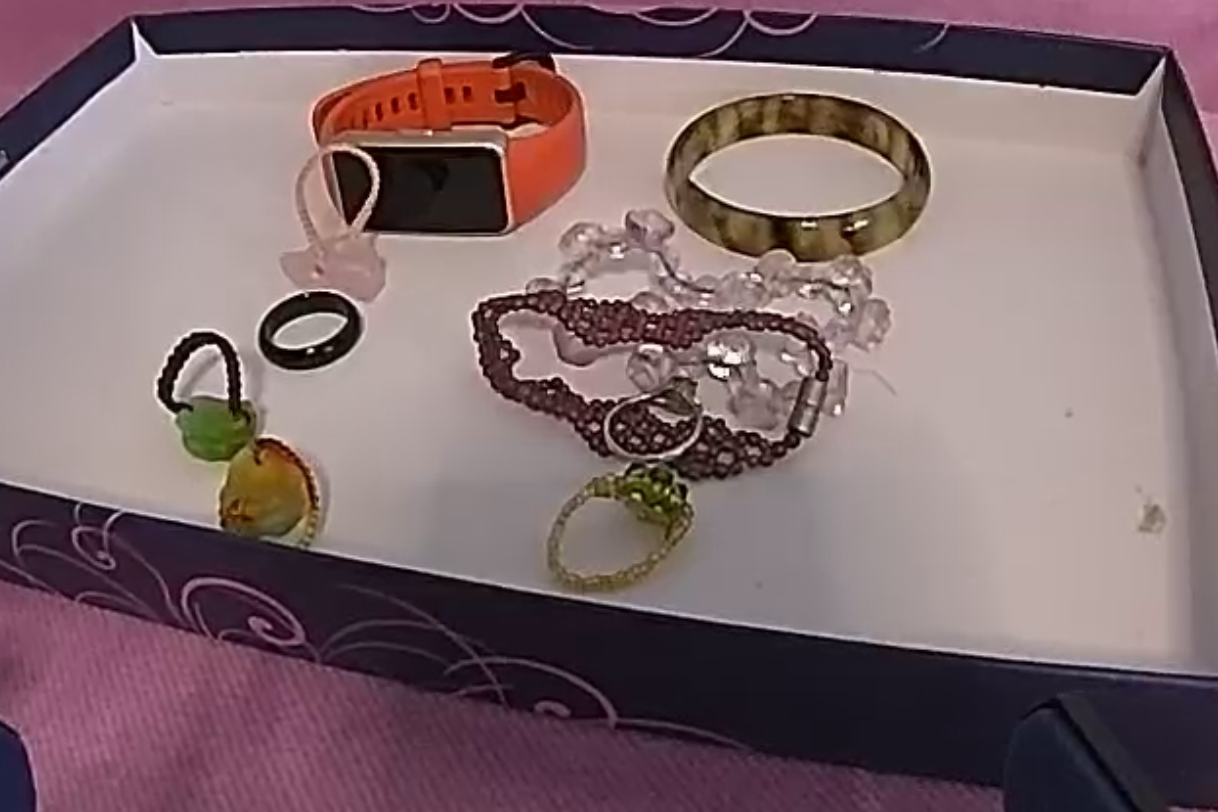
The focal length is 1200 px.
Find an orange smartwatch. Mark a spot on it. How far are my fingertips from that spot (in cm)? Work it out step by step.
Where the fingertips would meet: pixel (523, 717), depth ~ 12.9 cm
Orange smartwatch: pixel (450, 151), depth ~ 26.3 cm
Ahead = object depth - fingertip depth = 26.3 - 12.9 = 13.4 cm
Right of the fingertips ~ -1.5 cm
Down from the fingertips ~ -8.9 cm
Distance = sqrt(ahead**2 + right**2 + down**2) = sqrt(13.4**2 + (-1.5)**2 + (-8.9)**2) = 16.2 cm
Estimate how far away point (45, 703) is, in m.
0.189
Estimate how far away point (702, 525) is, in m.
0.202
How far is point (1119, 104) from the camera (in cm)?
26.2
